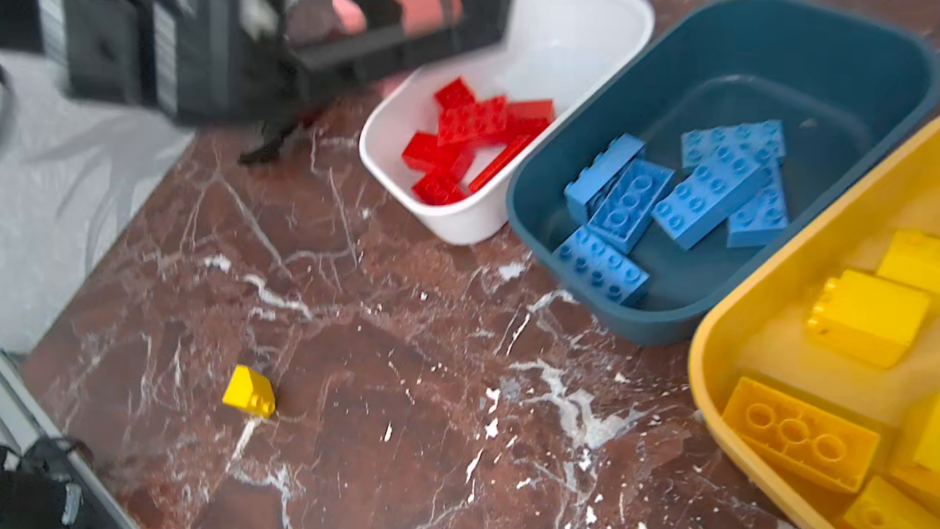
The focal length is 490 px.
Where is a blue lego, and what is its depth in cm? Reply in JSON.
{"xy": [607, 273], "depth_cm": 34.4}
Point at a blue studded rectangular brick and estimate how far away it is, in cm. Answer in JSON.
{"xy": [588, 189], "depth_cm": 36.8}
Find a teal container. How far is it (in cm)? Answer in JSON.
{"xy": [761, 57], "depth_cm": 37.0}
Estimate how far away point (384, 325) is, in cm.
42.8
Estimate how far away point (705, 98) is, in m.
0.396
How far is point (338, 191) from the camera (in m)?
0.530
